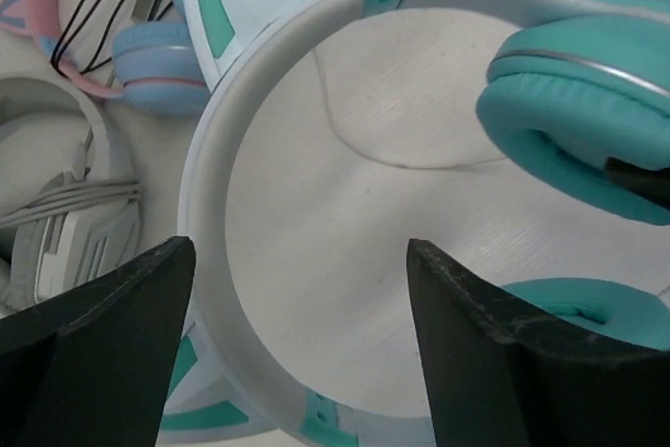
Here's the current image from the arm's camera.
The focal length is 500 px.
| fingertip-to-white headset seen at column 77, row 232 lateral offset | 15.5 cm to the left |
| TCP approach distance the white headset seen at column 77, row 232 | 10.5 cm |
